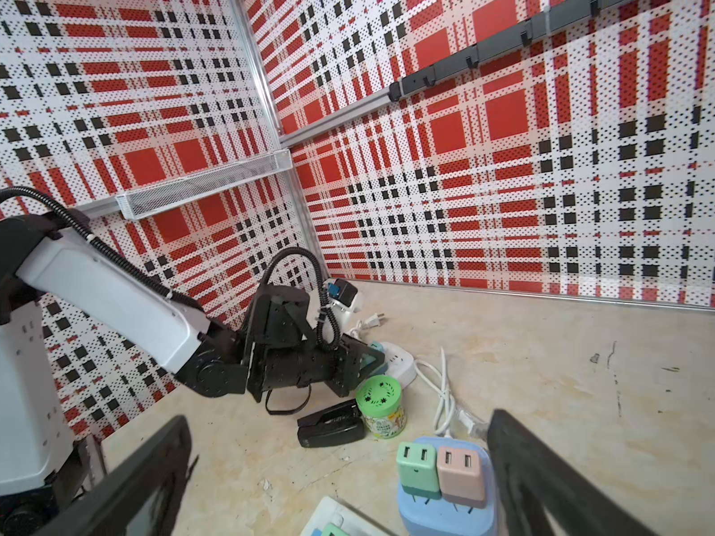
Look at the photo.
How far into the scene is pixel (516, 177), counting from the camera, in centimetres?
62.8 cm.
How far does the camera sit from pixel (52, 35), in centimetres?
54.7 cm.
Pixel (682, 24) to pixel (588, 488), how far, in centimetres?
62.7 cm.
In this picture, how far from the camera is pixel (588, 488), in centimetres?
7.1 cm.
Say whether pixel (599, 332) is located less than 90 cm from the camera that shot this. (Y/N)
Y.
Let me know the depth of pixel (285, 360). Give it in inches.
15.2 in.
